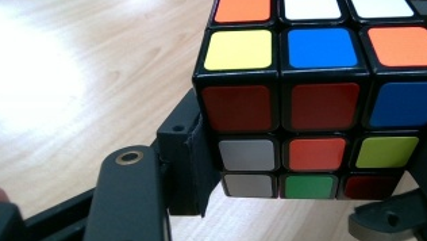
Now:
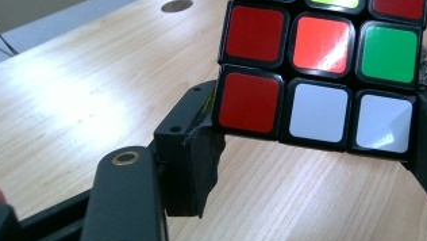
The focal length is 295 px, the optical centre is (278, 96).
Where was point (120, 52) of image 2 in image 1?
[47, 24]
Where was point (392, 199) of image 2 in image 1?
[308, 221]
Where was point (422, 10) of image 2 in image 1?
moved
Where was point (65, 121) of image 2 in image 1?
out of view
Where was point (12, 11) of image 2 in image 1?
out of view
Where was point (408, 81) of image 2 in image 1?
moved
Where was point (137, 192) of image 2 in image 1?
on the gripper
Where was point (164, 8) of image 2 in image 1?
out of view
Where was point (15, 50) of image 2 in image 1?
out of view
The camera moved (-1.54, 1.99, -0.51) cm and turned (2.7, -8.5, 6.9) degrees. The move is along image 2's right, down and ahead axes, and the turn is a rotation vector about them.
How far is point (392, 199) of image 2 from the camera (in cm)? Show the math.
Same point in image 1: (308, 221)
Lens distortion: small
Corrected for the turn = (308, 221) rotated by (-2.7, 8.5, -6.9) degrees = (371, 234)
Parallax in y = 234 - 199 = 35 px
Pixels from centre = 234 - 96 = 138 px
Depth = (focal length * move down - pixels from centre * move ahead) / parallax = (295 * 1.99 - 138 * (-0.51)) / 35 = (587.05 - (-70.38)) / 35 = 657.43 / 35 = 18.8 cm
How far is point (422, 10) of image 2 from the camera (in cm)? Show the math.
Same point in image 1: it moved, so can't triangulate
Depth ≈ 8.6 cm
